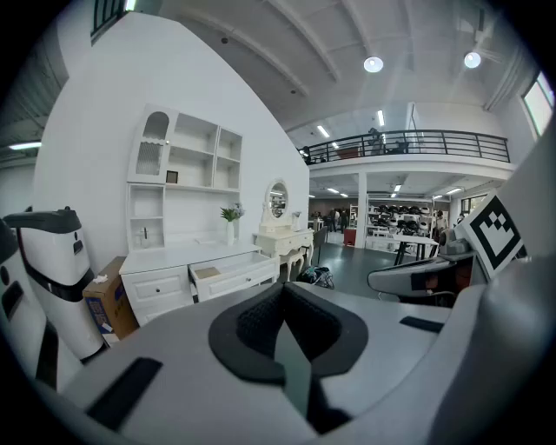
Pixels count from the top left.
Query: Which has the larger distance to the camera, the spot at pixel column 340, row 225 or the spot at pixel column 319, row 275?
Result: The spot at pixel column 340, row 225 is farther.
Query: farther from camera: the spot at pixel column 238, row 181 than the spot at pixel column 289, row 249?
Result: no
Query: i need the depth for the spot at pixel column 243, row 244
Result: Estimated at 1.19 m.
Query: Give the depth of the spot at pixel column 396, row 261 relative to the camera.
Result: I'd say 1.89 m.
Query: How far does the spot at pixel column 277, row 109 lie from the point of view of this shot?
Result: Roughly 4.16 m from the viewpoint.
